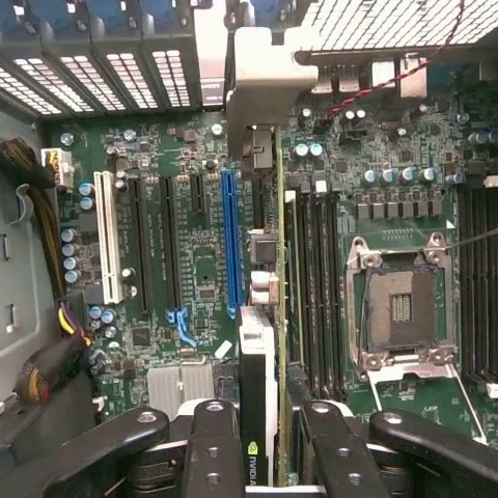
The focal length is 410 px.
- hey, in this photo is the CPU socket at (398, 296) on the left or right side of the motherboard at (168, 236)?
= right
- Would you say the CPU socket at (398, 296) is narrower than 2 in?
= no
